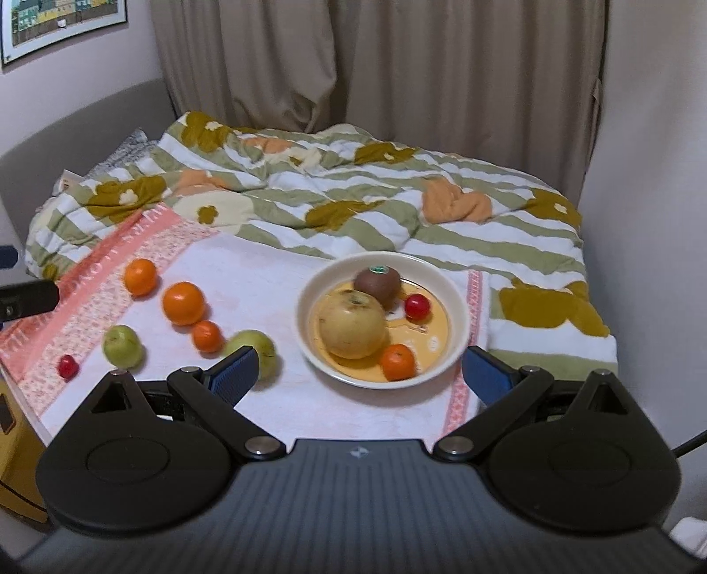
Of the two, the bowl at (457,304) and the towel at (264,283), the farther is the towel.
Along the camera's viewing axis, point (511,172) is 115 cm out.
The depth offset of point (534,281) relative to point (223,325) is 30 cm.
From where the picture was taken, point (573,393) is about 7 cm away.
The camera is separated from point (422,138) by 139 cm.
Of point (317,339) and point (151,263), the camera is closer to point (317,339).
